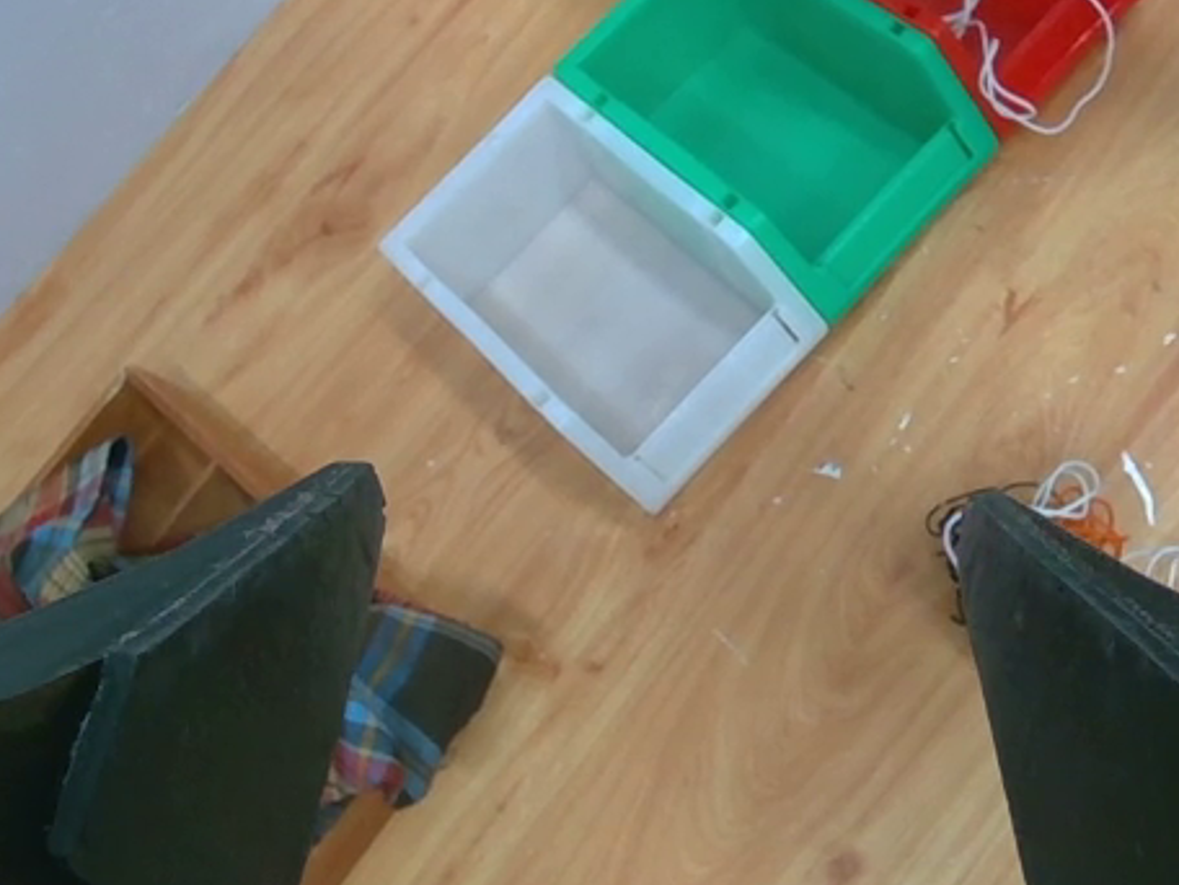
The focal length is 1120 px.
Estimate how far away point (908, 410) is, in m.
0.53
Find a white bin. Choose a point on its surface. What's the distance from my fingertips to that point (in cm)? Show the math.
Where the fingertips would meet: pixel (666, 500), depth ≈ 14.9 cm
White bin: pixel (616, 296), depth ≈ 58.7 cm
Ahead = object depth − fingertip depth = 58.7 − 14.9 = 43.8 cm
Right of the fingertips ≈ -2.8 cm
Down from the fingertips ≈ -5.2 cm
Total distance = √(ahead² + right² + down²) = √(43.8² + (-2.8)² + (-5.2)²) = 44.2 cm
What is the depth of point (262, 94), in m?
0.70
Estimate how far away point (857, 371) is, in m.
0.54
